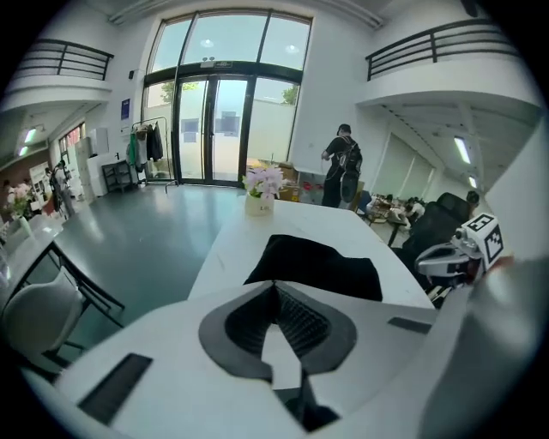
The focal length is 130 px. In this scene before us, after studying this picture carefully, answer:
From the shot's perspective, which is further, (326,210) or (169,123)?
(169,123)

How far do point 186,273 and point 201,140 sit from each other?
2697 millimetres

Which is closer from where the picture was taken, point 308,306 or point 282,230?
point 308,306

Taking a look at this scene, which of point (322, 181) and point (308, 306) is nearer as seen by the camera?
point (308, 306)

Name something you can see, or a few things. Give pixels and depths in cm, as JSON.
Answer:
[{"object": "bag", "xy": [318, 263], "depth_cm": 27.0}, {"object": "person", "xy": [337, 168], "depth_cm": 171.7}]

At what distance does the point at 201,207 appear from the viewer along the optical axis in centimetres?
203.5

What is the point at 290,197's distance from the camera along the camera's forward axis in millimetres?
2134

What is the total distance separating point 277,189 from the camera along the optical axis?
48.4 cm

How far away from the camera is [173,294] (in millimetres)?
810

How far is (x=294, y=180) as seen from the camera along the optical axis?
91.04 inches

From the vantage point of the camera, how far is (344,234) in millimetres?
511

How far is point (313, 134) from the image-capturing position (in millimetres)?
2305

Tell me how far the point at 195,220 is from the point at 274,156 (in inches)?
81.75

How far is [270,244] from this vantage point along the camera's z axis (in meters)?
0.324

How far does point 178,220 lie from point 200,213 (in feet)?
1.116

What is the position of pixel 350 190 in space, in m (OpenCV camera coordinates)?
(1.135, -0.418, 1.748)

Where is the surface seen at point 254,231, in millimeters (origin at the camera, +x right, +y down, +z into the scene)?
(-67, 45, 438)

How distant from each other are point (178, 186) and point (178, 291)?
266.7cm
